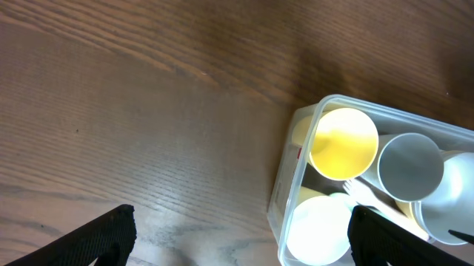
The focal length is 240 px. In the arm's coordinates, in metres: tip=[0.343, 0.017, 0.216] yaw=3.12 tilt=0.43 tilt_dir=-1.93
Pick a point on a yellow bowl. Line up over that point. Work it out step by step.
Yellow bowl: pixel (343, 154)
Going straight down, the gripper lands at: (212, 150)
Gap right in the image ≈ 0.152 m
Gap up in the image ≈ 0.001 m
Image right, in the arm's axes = (cos(yaw), sin(yaw)) = (cos(3.12), sin(3.12)) = (-1.000, 0.022)
Image up, in the arm's axes = (-sin(yaw), cos(yaw)) = (-0.022, -1.000)
Move = gap right * image right + gap up * image up = 0.152 * (-1.000, 0.022) + 0.001 * (-0.022, -1.000) = (-0.152, 0.002) m
Goal = tip + move = (0.343, 0.017) + (-0.152, 0.002) = (0.191, 0.019) m
Length of the move = sqrt((-0.152)^2 + 0.002^2) = 0.152 m
Lined up before moving (within 0.02 m)? 0.152 >= 0.02, so no
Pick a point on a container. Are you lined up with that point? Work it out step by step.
Container: pixel (395, 122)
Going straight down, the gripper lands at: (212, 150)
Gap right in the image ≈ 0.194 m
Gap up in the image ≈ 0.039 m
Image right, in the arm's axes = (cos(yaw), sin(yaw)) = (cos(3.12), sin(3.12)) = (-1.000, 0.022)
Image up, in the arm's axes = (-sin(yaw), cos(yaw)) = (-0.022, -1.000)
Move = gap right * image right + gap up * image up = 0.194 * (-1.000, 0.022) + 0.039 * (-0.022, -1.000) = (-0.195, -0.035) m
Goal = tip + move = (0.343, 0.017) + (-0.195, -0.035) = (0.148, -0.018) m
Length of the move = sqrt((-0.195)^2 + (-0.035)^2) = 0.198 m
Lined up (within 0.02 m)? 0.198 >= 0.02, so no
